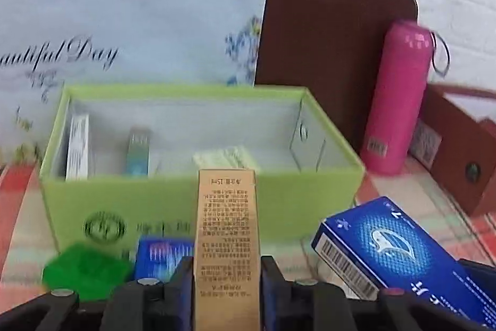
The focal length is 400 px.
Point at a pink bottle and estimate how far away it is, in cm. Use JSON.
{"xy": [398, 99], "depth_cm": 44.7}
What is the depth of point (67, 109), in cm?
38.4
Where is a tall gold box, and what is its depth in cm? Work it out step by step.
Position in the image: (226, 240)
Opposite edges: (193, 263), (260, 262)
Span in the image = √((260 − 193)² + (263 − 262)²) = 67 px
Real span ≈ 2.3 cm
Depth = focal length × real span ÷ span in the image = 400 × 2.3 ÷ 67 = 13.7 cm
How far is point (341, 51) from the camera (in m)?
0.46
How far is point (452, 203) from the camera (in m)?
0.46
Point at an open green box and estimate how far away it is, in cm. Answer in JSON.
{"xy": [135, 199], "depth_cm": 30.7}
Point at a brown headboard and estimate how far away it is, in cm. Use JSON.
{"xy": [329, 32], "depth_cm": 43.7}
